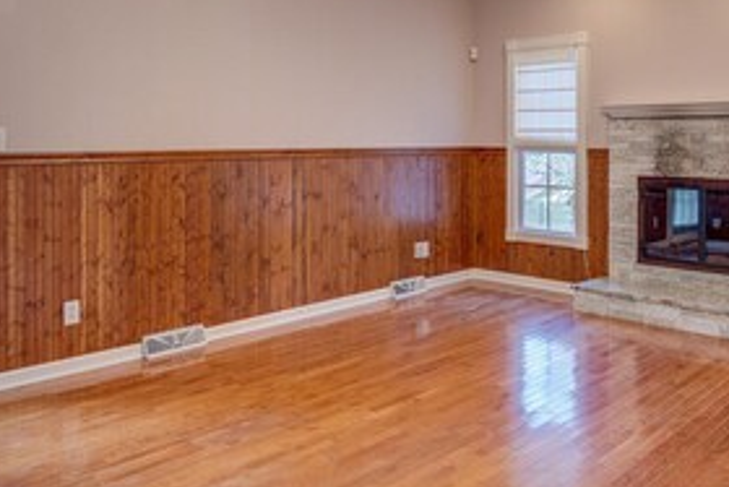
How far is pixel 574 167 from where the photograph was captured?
5983mm

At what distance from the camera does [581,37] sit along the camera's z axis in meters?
5.71

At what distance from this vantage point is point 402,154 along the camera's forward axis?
6.04 meters

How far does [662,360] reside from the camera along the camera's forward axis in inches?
172

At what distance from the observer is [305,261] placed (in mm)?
5453

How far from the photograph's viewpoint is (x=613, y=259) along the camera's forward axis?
5.68 m

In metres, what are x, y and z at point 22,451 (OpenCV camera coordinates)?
(-1.39, 0.83, 3.35)

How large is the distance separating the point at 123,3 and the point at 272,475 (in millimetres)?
2746

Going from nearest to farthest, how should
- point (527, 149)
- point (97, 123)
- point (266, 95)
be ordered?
point (97, 123) → point (266, 95) → point (527, 149)

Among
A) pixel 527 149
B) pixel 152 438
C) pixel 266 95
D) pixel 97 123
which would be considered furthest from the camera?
pixel 527 149

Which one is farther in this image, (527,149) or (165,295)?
(527,149)

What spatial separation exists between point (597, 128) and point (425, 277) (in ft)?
6.02

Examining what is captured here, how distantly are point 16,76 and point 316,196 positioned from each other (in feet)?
7.05

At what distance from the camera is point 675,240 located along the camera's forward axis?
5.37 meters

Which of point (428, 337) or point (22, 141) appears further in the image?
point (428, 337)

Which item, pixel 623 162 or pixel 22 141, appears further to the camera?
pixel 623 162

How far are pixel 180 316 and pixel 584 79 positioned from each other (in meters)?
3.45

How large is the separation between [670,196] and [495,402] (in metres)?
2.47

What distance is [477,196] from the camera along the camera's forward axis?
6.65 metres

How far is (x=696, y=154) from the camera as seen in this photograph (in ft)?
16.9

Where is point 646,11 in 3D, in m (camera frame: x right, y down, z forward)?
(2.09, -1.71, 5.31)

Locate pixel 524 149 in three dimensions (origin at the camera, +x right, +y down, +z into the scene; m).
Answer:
(1.37, -0.81, 6.32)

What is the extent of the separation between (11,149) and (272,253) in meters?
1.80
